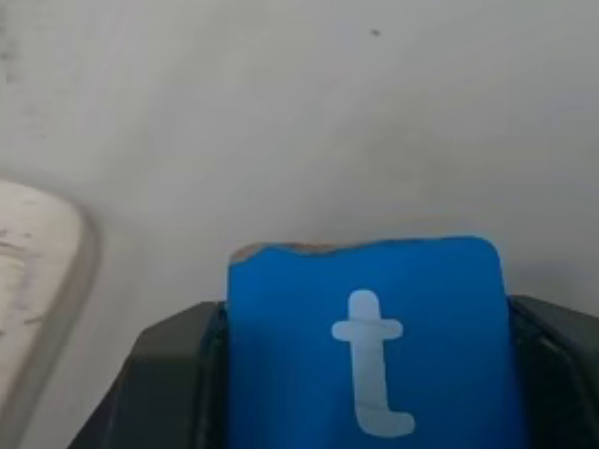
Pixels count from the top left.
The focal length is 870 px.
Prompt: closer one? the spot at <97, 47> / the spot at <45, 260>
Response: the spot at <45, 260>

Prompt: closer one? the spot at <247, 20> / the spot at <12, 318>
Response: the spot at <12, 318>

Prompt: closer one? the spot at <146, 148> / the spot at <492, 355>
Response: the spot at <492, 355>

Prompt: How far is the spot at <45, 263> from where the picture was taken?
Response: 4.4 inches

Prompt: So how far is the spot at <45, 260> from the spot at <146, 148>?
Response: 0.9 inches

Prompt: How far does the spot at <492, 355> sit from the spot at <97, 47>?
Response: 3.1 inches

